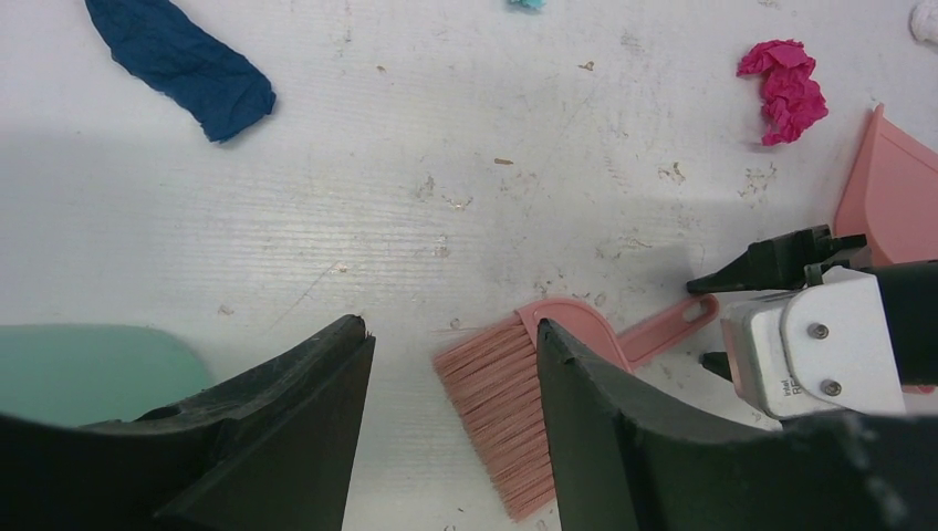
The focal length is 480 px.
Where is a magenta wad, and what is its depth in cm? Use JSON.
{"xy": [787, 90], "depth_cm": 34.2}
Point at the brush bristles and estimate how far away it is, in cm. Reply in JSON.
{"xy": [520, 420], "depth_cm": 30.7}
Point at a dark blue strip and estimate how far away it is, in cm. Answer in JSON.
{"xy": [183, 66], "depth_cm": 27.4}
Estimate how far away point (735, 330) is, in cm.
19.1
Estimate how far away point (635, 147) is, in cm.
33.2
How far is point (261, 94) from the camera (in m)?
0.284
